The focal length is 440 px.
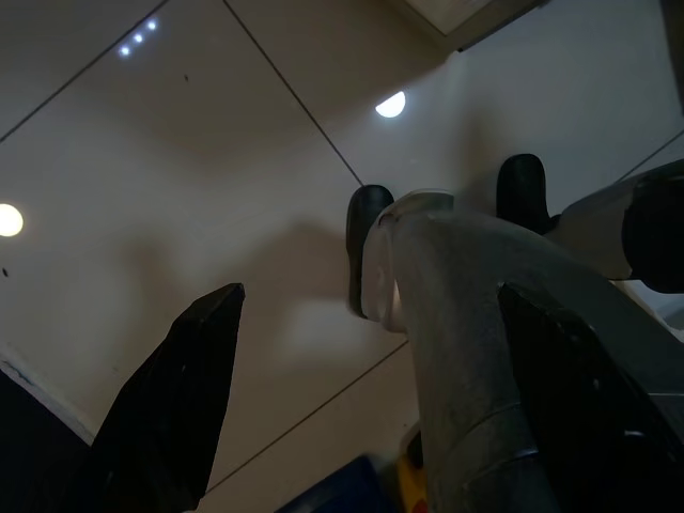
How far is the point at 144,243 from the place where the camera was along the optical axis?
0.59 meters

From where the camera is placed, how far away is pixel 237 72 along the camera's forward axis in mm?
561

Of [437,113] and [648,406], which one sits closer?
[648,406]

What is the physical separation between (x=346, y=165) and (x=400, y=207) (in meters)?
0.26

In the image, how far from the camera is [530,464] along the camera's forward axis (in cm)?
9.4

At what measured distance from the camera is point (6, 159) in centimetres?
55.2

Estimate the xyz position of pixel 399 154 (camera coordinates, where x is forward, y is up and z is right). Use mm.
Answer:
(595, 138, 73)

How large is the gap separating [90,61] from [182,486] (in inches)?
24.24

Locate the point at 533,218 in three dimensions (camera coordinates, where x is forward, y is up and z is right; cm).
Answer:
(56.0, 4.8, 24.2)

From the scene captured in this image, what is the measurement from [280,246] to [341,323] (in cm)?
14.3

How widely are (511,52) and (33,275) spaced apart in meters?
0.71

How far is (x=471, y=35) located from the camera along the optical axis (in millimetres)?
495

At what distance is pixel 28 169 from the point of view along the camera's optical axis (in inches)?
21.95

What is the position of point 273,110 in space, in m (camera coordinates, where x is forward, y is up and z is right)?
(0.573, 0.191, -0.096)

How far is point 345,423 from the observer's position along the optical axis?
2.197 feet

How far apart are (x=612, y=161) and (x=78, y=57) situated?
740 mm

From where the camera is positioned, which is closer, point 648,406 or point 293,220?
point 648,406

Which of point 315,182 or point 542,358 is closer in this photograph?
point 542,358

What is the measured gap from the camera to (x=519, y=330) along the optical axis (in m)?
0.10

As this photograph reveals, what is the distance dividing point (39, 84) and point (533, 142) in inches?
25.77

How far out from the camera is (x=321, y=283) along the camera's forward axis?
621mm
